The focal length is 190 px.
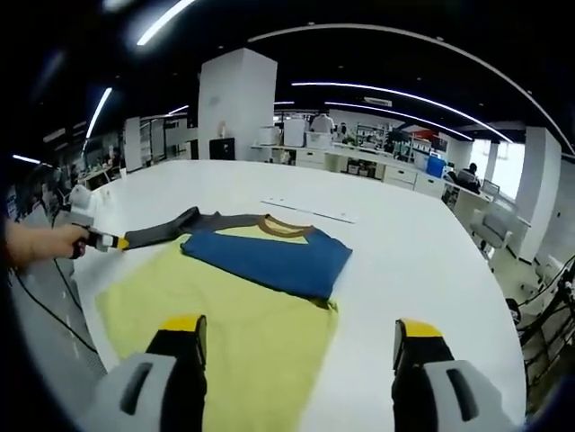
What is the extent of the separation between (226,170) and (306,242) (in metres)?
0.831

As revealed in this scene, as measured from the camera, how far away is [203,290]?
10.10 inches

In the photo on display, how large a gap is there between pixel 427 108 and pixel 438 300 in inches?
273.74

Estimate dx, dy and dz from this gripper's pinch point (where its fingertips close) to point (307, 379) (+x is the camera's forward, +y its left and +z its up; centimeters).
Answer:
(3.3, 0.0, -10.2)

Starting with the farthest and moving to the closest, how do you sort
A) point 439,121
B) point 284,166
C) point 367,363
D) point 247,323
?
point 439,121, point 284,166, point 247,323, point 367,363

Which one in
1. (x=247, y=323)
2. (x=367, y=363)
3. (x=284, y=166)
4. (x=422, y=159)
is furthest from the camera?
(x=422, y=159)

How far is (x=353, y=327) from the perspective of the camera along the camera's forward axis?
0.738 ft

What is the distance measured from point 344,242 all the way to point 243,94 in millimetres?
2989

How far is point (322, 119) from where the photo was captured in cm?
390.4

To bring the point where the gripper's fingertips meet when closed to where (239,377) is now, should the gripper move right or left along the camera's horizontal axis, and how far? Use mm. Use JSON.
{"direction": "left", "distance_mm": 73}

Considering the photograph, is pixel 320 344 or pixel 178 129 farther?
pixel 178 129

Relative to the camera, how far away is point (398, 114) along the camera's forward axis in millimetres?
4925

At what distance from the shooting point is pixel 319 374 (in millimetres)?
166

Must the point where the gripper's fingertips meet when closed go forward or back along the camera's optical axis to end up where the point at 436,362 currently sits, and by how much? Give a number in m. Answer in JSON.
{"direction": "back", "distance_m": 0.078}

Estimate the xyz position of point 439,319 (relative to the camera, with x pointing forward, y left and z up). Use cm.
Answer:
(21.9, -23.1, -14.1)

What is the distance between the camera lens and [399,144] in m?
4.707

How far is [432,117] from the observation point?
443.0cm

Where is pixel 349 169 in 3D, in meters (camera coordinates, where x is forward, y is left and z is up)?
(4.623, -1.352, 1.642)

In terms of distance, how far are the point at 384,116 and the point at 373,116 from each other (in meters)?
0.440

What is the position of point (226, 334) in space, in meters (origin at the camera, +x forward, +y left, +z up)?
(0.200, 0.087, -0.126)

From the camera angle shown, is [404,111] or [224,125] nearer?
[224,125]

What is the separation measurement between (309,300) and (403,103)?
693.1 centimetres

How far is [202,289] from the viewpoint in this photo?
0.257 metres

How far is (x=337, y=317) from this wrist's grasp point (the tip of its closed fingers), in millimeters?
134

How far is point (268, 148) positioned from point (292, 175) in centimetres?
228.2

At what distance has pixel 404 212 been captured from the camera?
60.9 cm

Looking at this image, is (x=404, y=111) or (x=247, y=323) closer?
(x=247, y=323)
